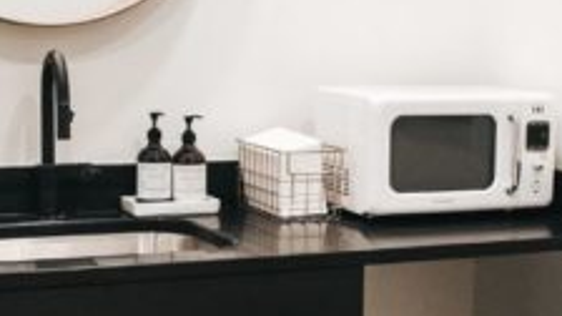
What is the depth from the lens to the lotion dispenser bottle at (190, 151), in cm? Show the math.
Edge pixels: (189, 114), (190, 201)
Actual size across the line of sight ≈ 17.2 cm
Size in the image = √((190 - 189)² + (201 - 114)²) = 87 px
Focal length ≈ 1310 px
Depth = focal length · actual size / size in the image = 1310 · 17.2 / 87 = 259.0 cm
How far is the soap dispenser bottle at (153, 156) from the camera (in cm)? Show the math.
Edge pixels: (153, 111), (153, 202)
Actual size across the line of sight ≈ 17.8 cm
Size in the image = 202 - 111 = 91 px
Depth = focal length · actual size / size in the image = 1310 · 17.8 / 91 = 256.2 cm
